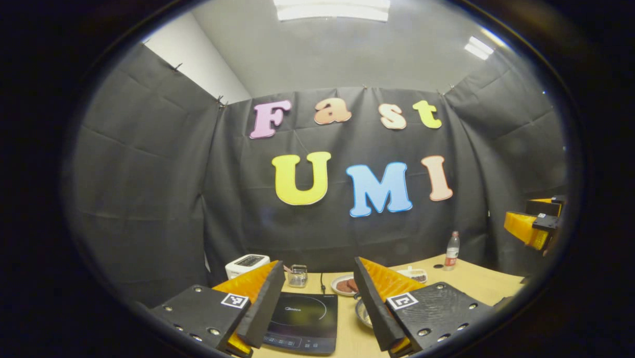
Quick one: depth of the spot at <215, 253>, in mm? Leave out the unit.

843

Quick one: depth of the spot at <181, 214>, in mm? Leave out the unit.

713

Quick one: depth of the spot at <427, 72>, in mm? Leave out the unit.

1612

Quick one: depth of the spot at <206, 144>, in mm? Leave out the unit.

1025

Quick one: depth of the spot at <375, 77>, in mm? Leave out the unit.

1981

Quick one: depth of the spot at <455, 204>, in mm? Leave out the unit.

787

